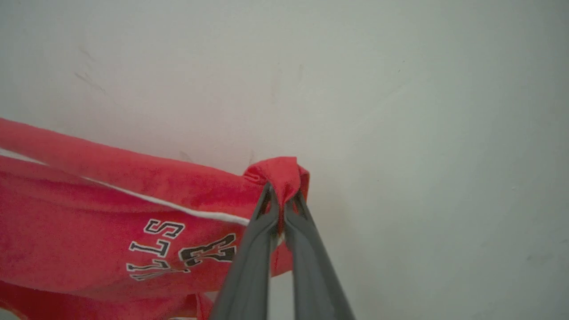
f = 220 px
The range from the camera to point 98,82 is 7 inches.
The scene depth at point 270,146 is 7 inches.
Point 238,120 sits 7 inches from the camera.
The camera sees point 428,197 at a depth of 7 inches.
Along the camera's viewing axis, point 336,176 is 7 inches out.
From point 336,176 to point 87,65 it is 9 inches.
The camera sees point 53,75 at a depth of 7 inches.
From where the picture was taken, point 87,65 is about 7 inches away.
